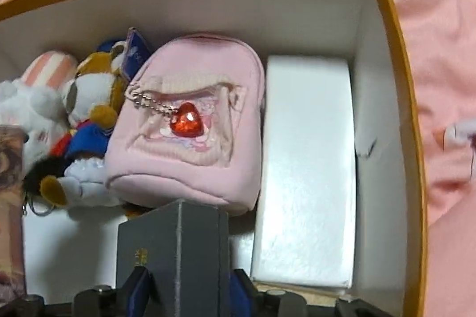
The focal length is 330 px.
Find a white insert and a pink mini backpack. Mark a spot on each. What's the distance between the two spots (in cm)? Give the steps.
White insert: at (303, 238), depth ~ 18.0 cm
Pink mini backpack: at (156, 166), depth ~ 18.0 cm
Offset across the image ~ 9.2 cm
Depth offset = 18.0 - 18.0 = 0.0 cm
Total distance = sqrt(offset across the image**2 + depth offset**2) = sqrt(9.2**2 + 0.0**2) = 9.2 cm
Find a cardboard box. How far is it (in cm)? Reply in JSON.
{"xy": [286, 5], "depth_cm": 17.1}
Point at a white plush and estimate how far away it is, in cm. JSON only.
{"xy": [35, 108], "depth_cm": 21.4}
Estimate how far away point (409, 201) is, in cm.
10.2
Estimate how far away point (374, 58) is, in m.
0.147
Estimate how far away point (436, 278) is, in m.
0.138
